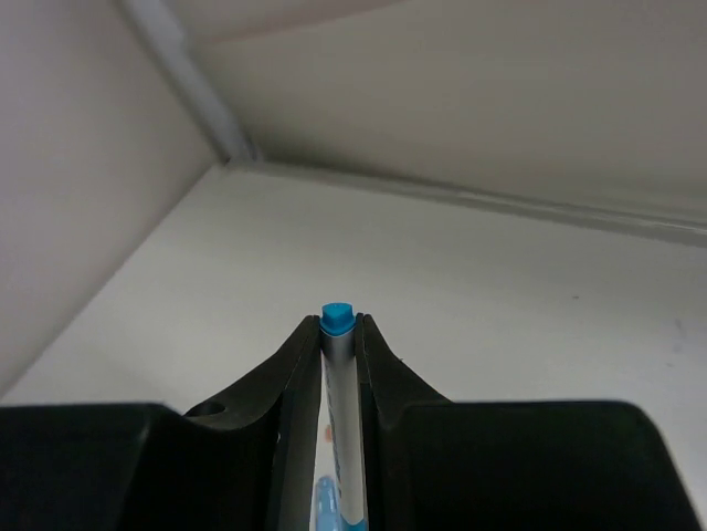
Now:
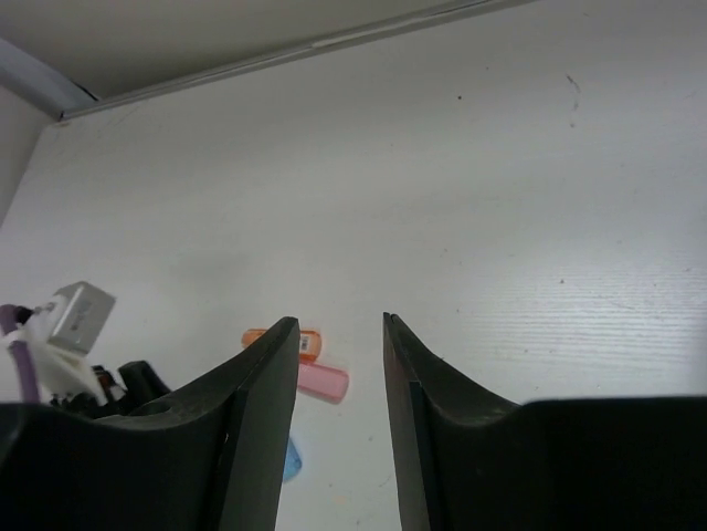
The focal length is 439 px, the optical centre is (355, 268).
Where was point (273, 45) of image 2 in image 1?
[425, 179]
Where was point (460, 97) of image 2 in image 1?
[575, 298]
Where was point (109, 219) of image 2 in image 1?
[241, 268]
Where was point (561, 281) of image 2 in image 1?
hidden
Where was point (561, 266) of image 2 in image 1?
hidden
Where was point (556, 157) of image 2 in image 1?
[645, 387]
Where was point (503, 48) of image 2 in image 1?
[624, 269]
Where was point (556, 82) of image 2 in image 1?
[663, 319]
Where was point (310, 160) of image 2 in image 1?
[429, 295]
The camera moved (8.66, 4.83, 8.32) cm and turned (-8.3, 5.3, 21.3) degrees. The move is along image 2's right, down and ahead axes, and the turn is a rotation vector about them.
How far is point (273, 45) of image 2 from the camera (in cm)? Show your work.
Match in image 1: (425, 179)
Lens distortion: small
Corrected for the turn = (425, 179) rotated by (8.3, -5.3, -21.3) degrees = (337, 100)
Disparity in x = 337 - 273 = 64 px
Pixels from centre = 337 - 355 = -18 px
Depth = (focal length · move right - pixels from centre · move ahead) / disparity = (439 · 8.66 - (-18) · 8.32) / 64 = (3801.74 - (-149.76)) / 64 = 3951.5 / 64 = 61.7 cm
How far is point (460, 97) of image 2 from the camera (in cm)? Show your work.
Match in image 1: (575, 298)
Lens distortion: small
Corrected for the turn = (575, 298) rotated by (8.3, -5.3, -21.3) degrees = (514, 163)
Disparity in y = 163 - 97 = 66 px
Pixels from centre = 163 - 268 = -105 px
Depth = (focal length · move down - pixels from centre · move ahead) / disparity = (439 · 4.83 - (-105) · 8.32) / 66 = (2120.37 - (-873.6)) / 66 = 2993.97 / 66 = 45.4 cm
